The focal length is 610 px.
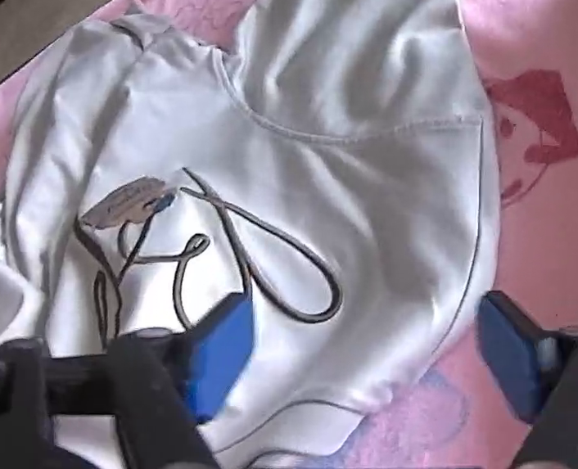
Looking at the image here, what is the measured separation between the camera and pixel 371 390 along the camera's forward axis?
0.219 metres

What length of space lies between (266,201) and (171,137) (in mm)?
76

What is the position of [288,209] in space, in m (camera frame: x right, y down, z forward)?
(0.000, -0.012, 0.291)

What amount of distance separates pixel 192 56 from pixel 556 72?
215mm

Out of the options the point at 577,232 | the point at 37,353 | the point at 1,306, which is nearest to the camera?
the point at 37,353

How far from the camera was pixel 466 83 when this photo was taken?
0.267 metres

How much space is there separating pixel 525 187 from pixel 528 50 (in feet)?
0.244

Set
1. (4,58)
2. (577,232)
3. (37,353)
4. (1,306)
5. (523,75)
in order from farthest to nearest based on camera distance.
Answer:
(4,58)
(1,306)
(523,75)
(577,232)
(37,353)

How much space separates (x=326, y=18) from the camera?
1.131ft

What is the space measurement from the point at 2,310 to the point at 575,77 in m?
0.313

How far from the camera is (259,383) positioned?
0.834 ft

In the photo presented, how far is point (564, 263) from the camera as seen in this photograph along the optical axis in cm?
20.8

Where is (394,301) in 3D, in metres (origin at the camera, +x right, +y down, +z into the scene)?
(0.040, 0.026, 0.235)

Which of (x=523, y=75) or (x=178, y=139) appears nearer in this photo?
(x=523, y=75)

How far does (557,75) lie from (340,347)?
0.150 m

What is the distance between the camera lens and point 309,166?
0.297m

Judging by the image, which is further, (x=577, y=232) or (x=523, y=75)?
(x=523, y=75)

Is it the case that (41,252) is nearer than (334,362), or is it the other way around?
(334,362)

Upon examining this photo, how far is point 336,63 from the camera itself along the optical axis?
1.044 ft

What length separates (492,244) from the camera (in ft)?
0.741

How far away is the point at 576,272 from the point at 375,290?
8.0 cm

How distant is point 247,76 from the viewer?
0.357m

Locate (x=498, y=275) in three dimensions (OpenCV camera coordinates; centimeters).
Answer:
(7.8, 1.6, 22.1)
